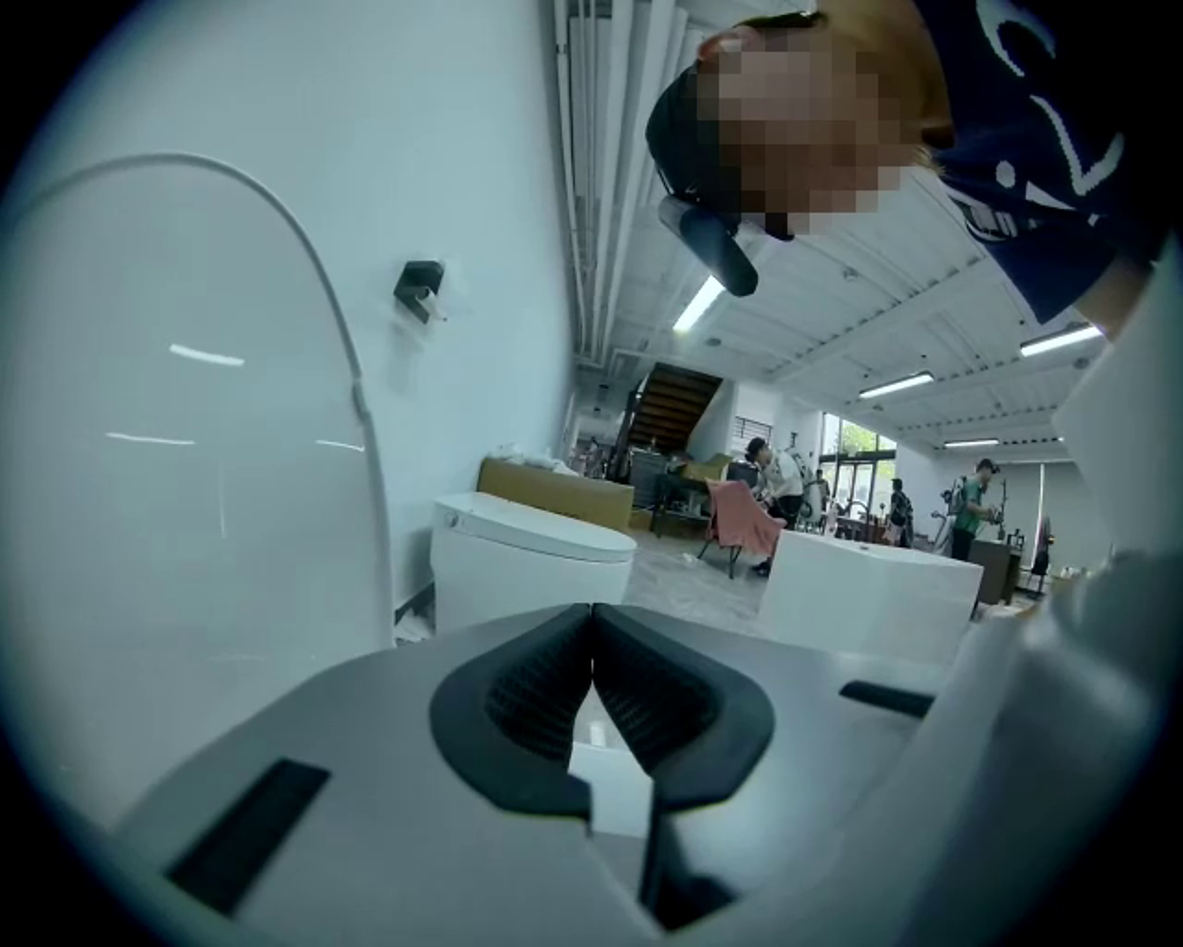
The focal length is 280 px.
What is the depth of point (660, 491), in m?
4.132
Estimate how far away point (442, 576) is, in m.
0.843
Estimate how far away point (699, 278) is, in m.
2.470
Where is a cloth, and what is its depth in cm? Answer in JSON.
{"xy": [736, 520], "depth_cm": 243.2}
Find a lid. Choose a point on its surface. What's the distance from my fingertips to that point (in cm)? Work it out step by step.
Where the fingertips would meet: at (608, 598), depth: about 11.0 cm
Lid: at (490, 518), depth: about 83.0 cm
Ahead = object depth - fingertip depth = 83.0 - 11.0 = 72.0 cm
Right of the fingertips: about -31.3 cm
Down from the fingertips: about 9.7 cm
Total distance = sqrt(ahead^2 + right^2 + down^2) = sqrt(72.0^2 + (-31.3)^2 + 9.7^2) = 79.1 cm
